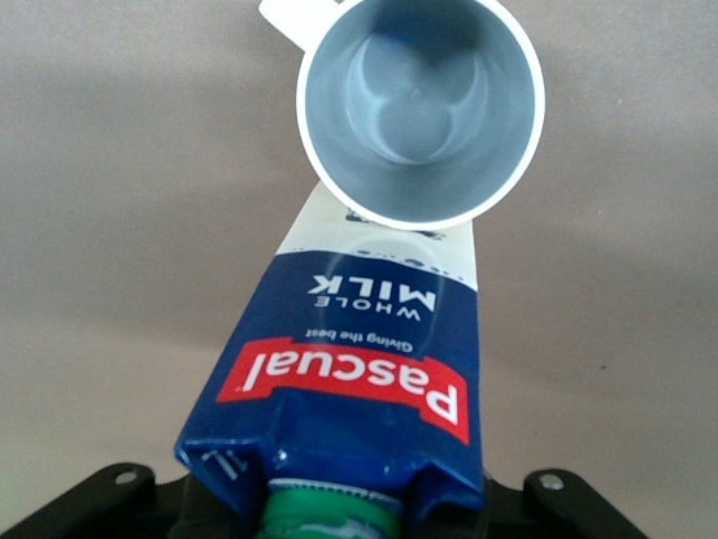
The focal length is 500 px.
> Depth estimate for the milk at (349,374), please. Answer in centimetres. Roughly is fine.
11
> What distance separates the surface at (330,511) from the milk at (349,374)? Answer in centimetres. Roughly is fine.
3
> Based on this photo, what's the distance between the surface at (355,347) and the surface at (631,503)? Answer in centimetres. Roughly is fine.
32
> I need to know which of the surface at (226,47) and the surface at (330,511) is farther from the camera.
surface at (226,47)
